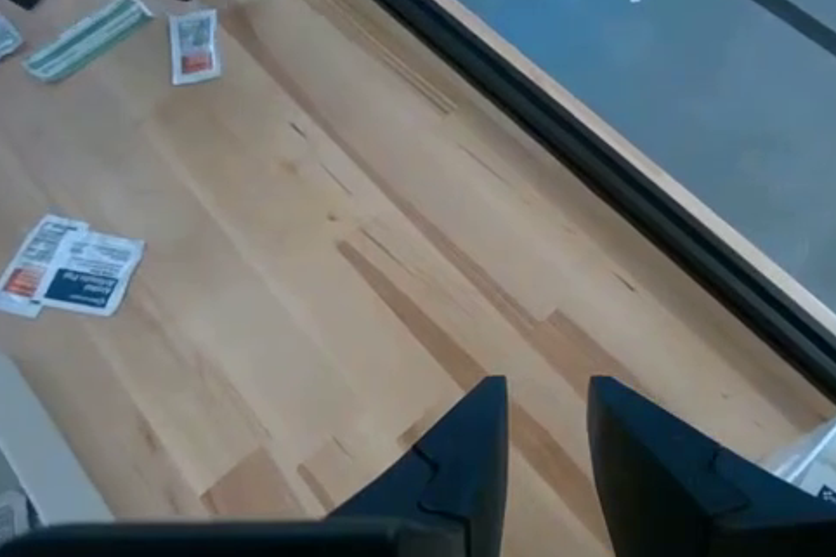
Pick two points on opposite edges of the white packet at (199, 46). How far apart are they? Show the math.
Real size ≈ 3.2 cm
Opposite edges: (173, 49), (218, 45)
Size in the image = √((218 − 173)² + (49 − 45)²) = 45 px
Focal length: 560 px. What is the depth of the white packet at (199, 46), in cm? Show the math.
Depth = focal length × real size ÷ size in the image = 560 × 3.2 ÷ 45 = 39.8 cm
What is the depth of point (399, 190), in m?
0.35
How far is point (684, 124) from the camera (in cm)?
146.9
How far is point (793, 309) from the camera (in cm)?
30.2
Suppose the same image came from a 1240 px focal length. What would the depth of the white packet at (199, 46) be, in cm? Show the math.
Depth = focal length × real size ÷ size in the image = 1240 × 3.2 ÷ 45 = 88.2 cm
